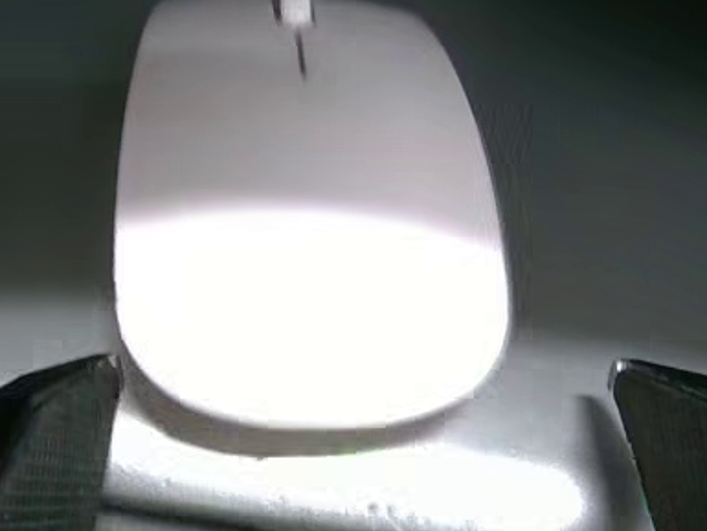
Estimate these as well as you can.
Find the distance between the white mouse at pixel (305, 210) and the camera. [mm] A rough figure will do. The white mouse at pixel (305, 210) sits about 100 millimetres away.
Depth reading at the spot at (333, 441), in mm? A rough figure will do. Maybe 101 millimetres.
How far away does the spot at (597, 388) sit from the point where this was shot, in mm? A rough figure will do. 114 millimetres.
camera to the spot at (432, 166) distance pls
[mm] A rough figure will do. Somewhere near 113 millimetres.
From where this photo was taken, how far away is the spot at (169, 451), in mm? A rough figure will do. It's about 92 millimetres away.
